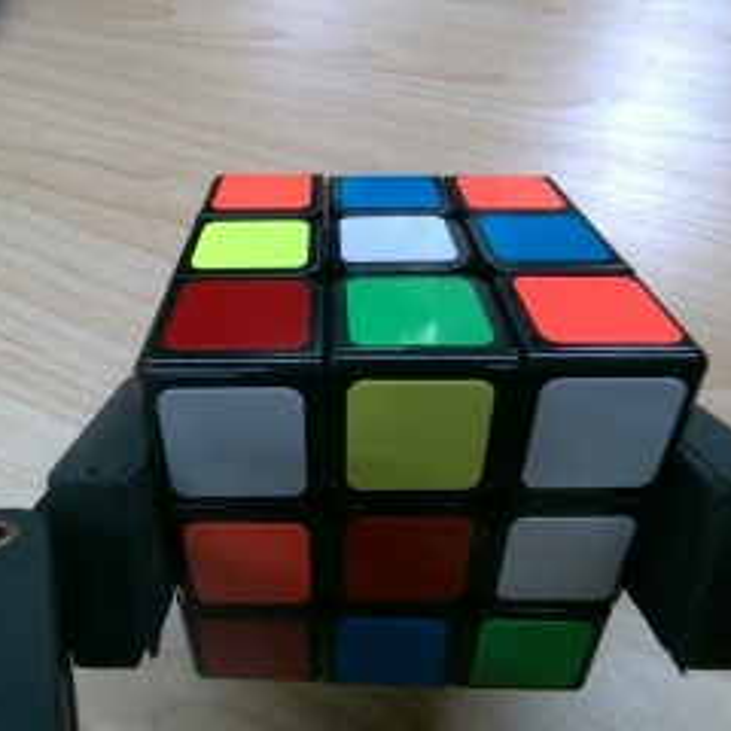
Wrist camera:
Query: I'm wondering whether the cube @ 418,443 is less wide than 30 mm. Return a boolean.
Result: False
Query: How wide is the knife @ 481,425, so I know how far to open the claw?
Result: Knife not visible
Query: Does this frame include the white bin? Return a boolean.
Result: False
